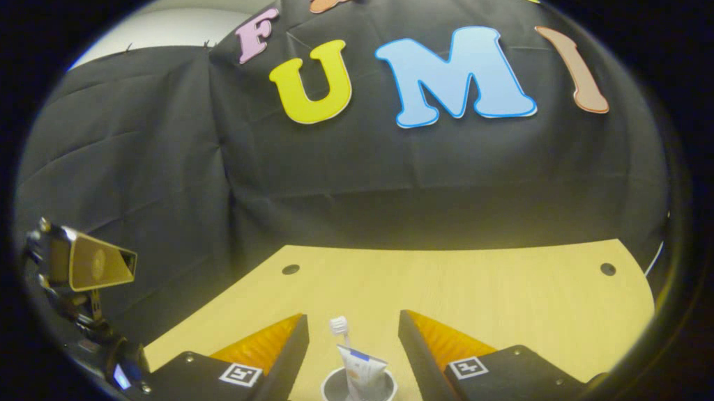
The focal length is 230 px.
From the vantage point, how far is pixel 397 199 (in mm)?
630

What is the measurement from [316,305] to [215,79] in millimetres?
1183

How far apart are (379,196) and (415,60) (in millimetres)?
460

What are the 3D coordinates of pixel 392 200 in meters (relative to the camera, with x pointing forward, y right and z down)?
(0.638, 0.103, -0.002)

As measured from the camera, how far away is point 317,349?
295 millimetres

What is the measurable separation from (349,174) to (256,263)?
2.289 feet

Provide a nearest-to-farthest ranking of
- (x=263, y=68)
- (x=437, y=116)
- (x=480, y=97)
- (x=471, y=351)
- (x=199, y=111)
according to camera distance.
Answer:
(x=471, y=351) → (x=480, y=97) → (x=437, y=116) → (x=263, y=68) → (x=199, y=111)

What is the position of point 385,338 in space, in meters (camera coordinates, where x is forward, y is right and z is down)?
(0.291, 0.049, 0.247)

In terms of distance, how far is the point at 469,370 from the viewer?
55 mm

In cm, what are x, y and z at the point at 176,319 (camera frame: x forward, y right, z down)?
(56.8, -75.4, 54.3)

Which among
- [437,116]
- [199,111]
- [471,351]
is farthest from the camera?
[199,111]

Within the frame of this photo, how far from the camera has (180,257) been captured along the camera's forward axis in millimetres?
666

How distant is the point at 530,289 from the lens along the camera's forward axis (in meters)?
0.306

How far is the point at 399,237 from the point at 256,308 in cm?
45.8

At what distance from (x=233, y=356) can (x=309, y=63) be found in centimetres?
82.2

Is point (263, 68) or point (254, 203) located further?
point (254, 203)

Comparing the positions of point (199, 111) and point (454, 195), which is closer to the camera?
point (454, 195)

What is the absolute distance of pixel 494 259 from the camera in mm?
449

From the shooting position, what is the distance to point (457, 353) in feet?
0.254

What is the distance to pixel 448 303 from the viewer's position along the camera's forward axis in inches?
13.70

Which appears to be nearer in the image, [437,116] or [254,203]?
[437,116]

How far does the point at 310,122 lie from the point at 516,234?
71.6 centimetres

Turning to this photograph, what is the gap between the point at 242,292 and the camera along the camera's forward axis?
0.486 metres
